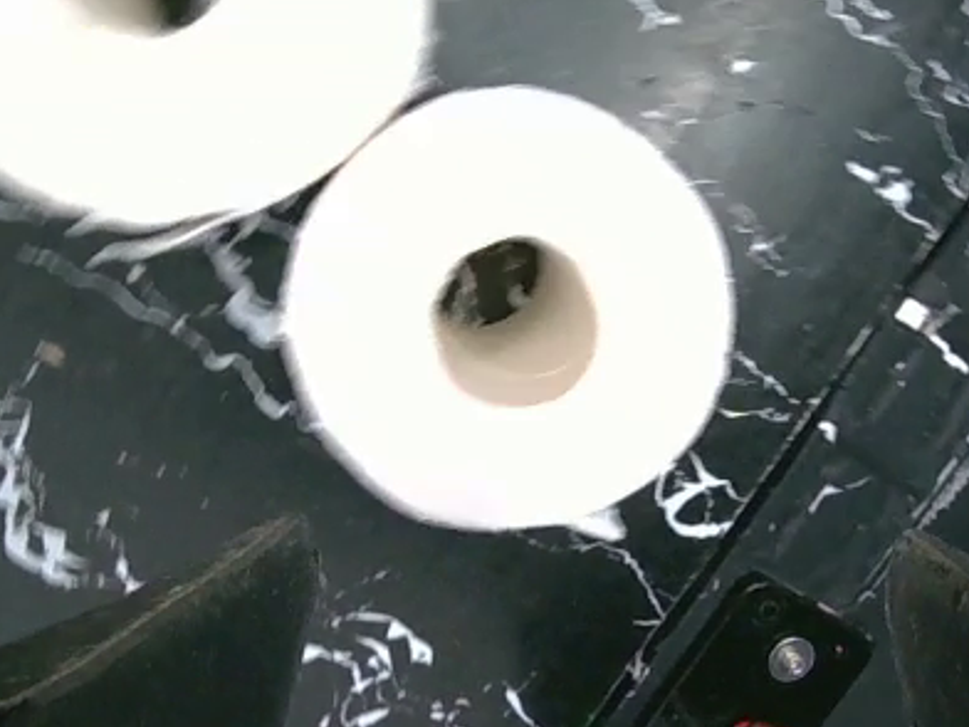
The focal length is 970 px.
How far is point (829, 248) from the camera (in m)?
0.346
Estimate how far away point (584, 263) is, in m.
0.227
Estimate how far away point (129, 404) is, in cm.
30.9
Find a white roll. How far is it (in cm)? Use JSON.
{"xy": [522, 421], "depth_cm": 23.5}
